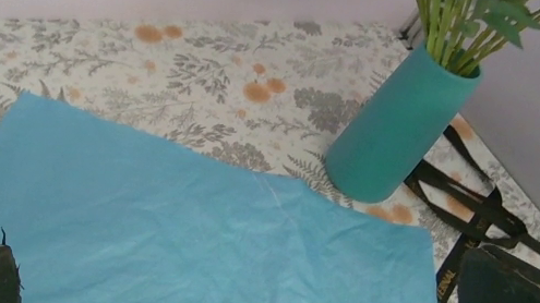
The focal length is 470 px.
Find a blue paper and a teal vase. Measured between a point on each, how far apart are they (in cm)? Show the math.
Blue paper: pixel (192, 259), depth ≈ 48.1 cm
Teal vase: pixel (384, 142), depth ≈ 53.6 cm
Difference across the image ≈ 24.2 cm
Depth difference = 53.6 - 48.1 = 5.5 cm
Total distance = √(difference across the image² + depth difference²) = √(24.2² + 5.5²) = 24.8 cm
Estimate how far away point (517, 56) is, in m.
0.793
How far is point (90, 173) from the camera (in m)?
0.509
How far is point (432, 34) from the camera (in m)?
0.469
